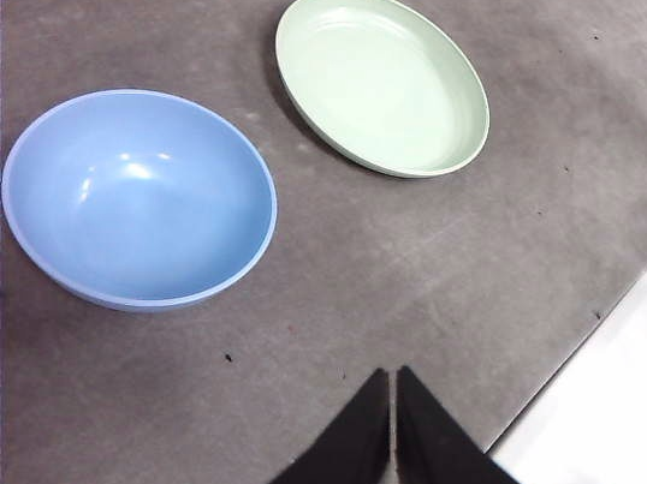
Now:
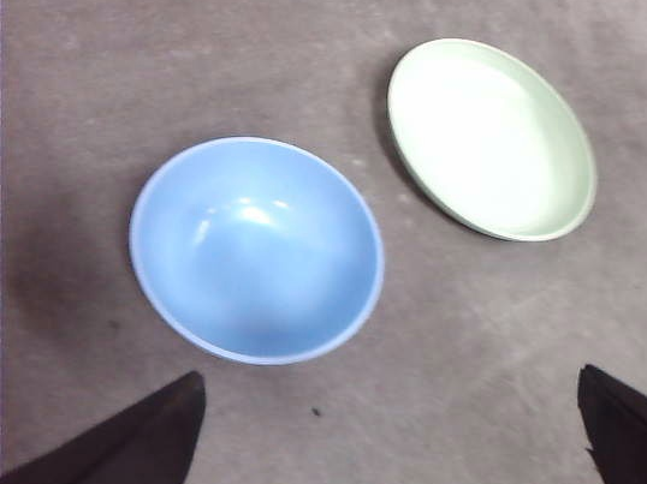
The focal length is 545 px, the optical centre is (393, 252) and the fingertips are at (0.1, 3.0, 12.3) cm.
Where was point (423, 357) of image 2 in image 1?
[336, 295]
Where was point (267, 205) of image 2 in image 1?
[149, 159]
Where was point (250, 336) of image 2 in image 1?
[147, 287]
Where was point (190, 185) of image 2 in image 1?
[63, 143]
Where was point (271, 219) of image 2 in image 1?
[154, 173]
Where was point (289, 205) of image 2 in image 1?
[172, 157]
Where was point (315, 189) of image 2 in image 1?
[198, 137]
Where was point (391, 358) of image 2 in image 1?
[303, 299]
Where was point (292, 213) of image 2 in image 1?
[177, 164]
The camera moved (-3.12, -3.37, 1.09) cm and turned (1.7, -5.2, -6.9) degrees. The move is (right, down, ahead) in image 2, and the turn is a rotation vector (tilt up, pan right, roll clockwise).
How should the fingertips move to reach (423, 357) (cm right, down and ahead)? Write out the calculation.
In image 1: (336, 295)
Lens distortion: small
With the camera's turn undone = (336, 295) rotated by (-1.7, 5.2, 6.9) degrees = (380, 307)
Shift in y = 307 - 357 = -50 px
Pixels from centre = 307 - 252 = 55 px
Depth = (focal length * move down - pixels from centre * move ahead) / shift = (545 * (-3.37) - 55 * 1.09) / (-50) = (-1836.65 - 59.95) / (-50) = -1896.6 / (-50) = 37.9 cm
Right of the camera = (x - centre x) * depth / focal length = (423 - 393) * 37.9 / 545 = 2.1 cm
Down from the camera = (y - centre y) * depth / focal length = (357 - 252) * 37.9 / 545 = 7.3 cm
From the fingertips = (right, down, depth) - fingertips = (2.1, 7.3, 37.9) - (0.1, 3.0, 12.3) = (2.0, 4.3, 25.6) cm
Would closing now pinch that exact spot? no
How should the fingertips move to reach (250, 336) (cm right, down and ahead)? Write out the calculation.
In image 1: (147, 287)
Lens distortion: small
With the camera's turn undone = (147, 287) rotated by (-1.7, 5.2, 6.9) degrees = (201, 276)
Shift in y = 276 - 336 = -60 px
Pixels from centre = 276 - 252 = 24 px
Depth = (focal length * move down - pixels from centre * move ahead) / shift = (545 * (-3.37) - 24 * 1.09) / (-60) = (-1836.65 - 26.16) / (-60) = -1862.81 / (-60) = 31.0 cm
Right of the camera = (x - centre x) * depth / focal length = (250 - 393) * 31.0 / 545 = -8.1 cm
Down from the camera = (y - centre y) * depth / focal length = (336 - 252) * 31.0 / 545 = 4.8 cm
From the fingertips = (right, down, depth) - fingertips = (-8.1, 4.8, 31.0) - (0.1, 3.0, 12.3) = (-8.2, 1.8, 18.7) cm
Would closing now pinch that exact spot? no
